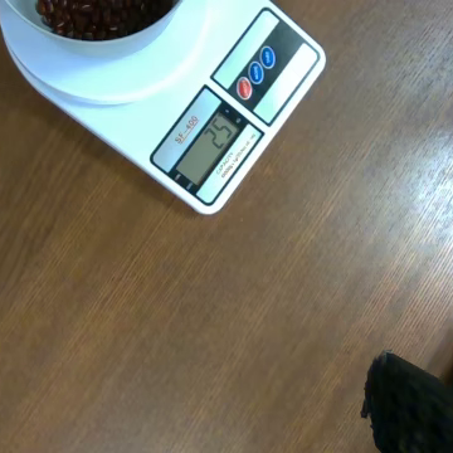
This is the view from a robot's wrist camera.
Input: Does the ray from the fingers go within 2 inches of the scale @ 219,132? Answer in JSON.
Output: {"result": true}
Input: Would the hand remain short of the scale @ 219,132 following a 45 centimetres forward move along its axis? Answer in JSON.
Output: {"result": false}
